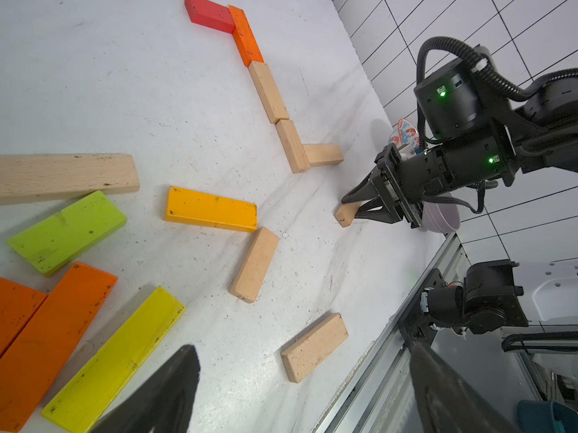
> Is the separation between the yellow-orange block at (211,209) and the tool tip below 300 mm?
yes
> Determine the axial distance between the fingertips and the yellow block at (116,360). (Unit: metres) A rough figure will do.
0.05
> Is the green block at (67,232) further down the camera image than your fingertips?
no
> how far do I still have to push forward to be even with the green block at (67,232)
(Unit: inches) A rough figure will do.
3
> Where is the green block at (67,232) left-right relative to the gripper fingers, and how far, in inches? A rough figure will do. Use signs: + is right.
-7
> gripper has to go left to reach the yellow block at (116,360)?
yes
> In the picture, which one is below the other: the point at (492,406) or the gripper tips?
the point at (492,406)
